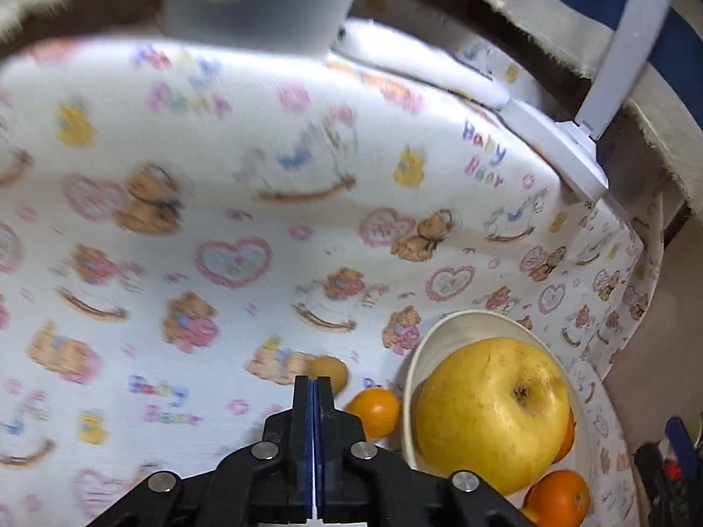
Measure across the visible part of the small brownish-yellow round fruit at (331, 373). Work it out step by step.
True size ~ 2.3 cm
Opposite edges: (312, 359), (346, 384)
Apparent size = sqrt((346 - 312)**2 + (384 - 359)**2) = 42 px
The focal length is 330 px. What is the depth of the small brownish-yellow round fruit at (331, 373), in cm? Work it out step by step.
Depth = focal length * true size / apparent size = 330 * 2.3 / 42 = 18.1 cm
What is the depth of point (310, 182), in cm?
12.3
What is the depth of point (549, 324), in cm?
24.5
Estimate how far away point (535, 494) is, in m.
0.15
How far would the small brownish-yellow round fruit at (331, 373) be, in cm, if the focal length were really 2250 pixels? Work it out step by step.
Depth = focal length * true size / apparent size = 2250 * 2.3 / 42 = 123.2 cm
